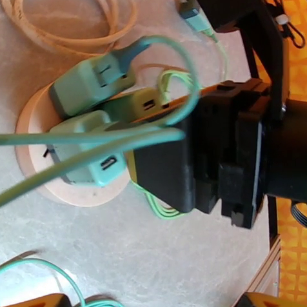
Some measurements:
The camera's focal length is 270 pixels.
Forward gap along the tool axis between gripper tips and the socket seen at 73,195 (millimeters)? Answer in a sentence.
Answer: Along the tool axis, the socket seen at 73,195 sits beyond the tool tip by 99 mm.
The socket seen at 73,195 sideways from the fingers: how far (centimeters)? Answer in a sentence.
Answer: In the left-right direction, the socket seen at 73,195 is displaced from the claw by 6 cm left.
